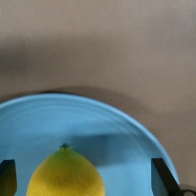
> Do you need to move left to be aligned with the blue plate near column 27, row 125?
yes
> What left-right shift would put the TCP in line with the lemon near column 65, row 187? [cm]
From here, 1.2 centimeters to the left.
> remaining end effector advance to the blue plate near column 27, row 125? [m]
I'd say 0.029 meters.
